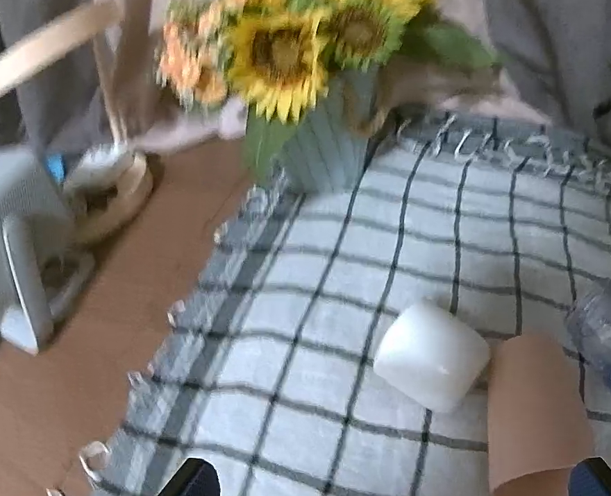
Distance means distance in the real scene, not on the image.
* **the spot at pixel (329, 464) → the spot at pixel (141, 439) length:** 0.160 metres
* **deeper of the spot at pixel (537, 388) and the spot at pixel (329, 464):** the spot at pixel (329, 464)
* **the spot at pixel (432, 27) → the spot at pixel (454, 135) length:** 0.156 metres
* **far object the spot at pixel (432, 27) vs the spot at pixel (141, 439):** the spot at pixel (432, 27)
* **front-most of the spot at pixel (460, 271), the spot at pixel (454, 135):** the spot at pixel (460, 271)
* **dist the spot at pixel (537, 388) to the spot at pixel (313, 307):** 0.205 metres
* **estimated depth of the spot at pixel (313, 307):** 0.374 metres
